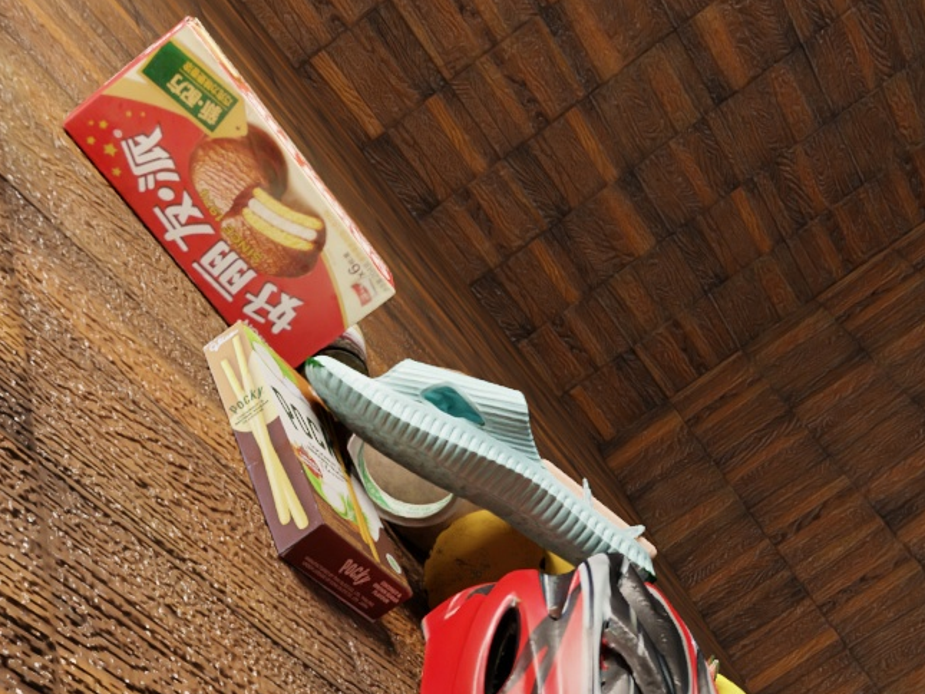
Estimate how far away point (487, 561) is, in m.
0.929
